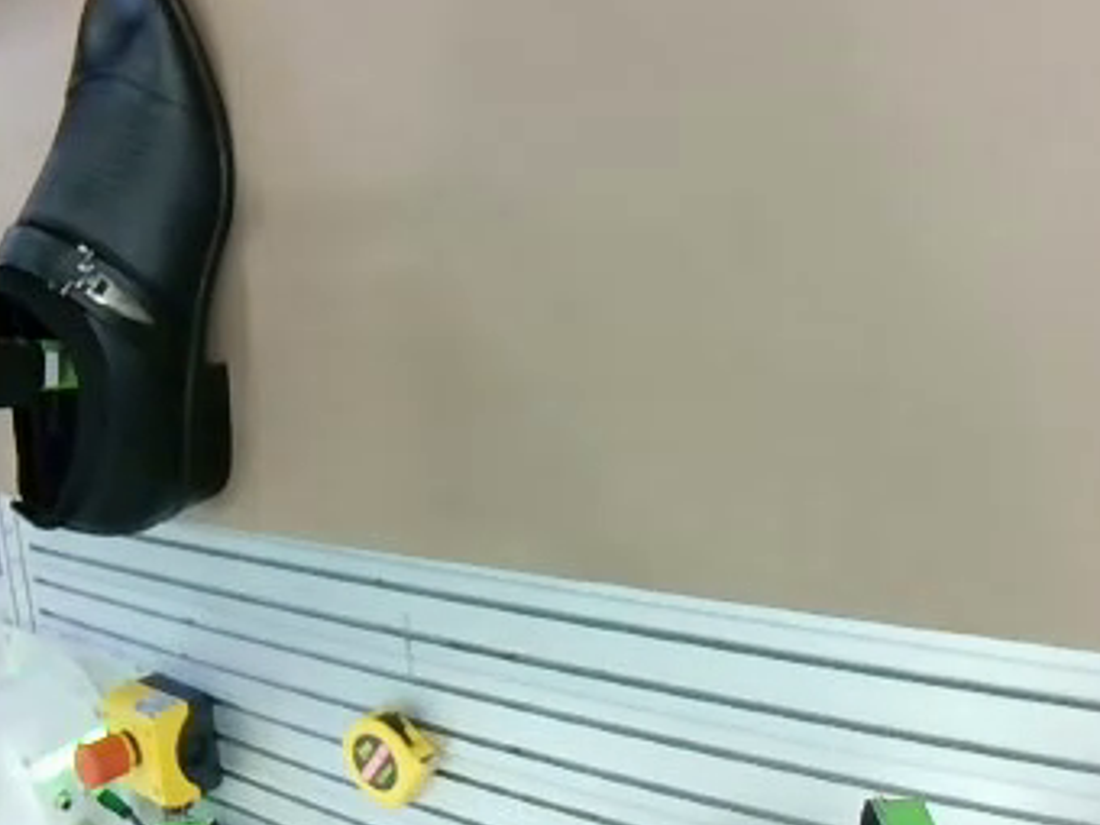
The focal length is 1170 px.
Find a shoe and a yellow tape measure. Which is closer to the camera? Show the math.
Shoe: pixel (105, 270), depth ≈ 49.0 cm
Yellow tape measure: pixel (389, 755), depth ≈ 72.6 cm
Compare the depths: 49.0 < 72.6
Closer: shoe
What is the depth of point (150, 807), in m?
0.896
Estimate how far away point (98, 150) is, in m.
0.497
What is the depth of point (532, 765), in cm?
68.2
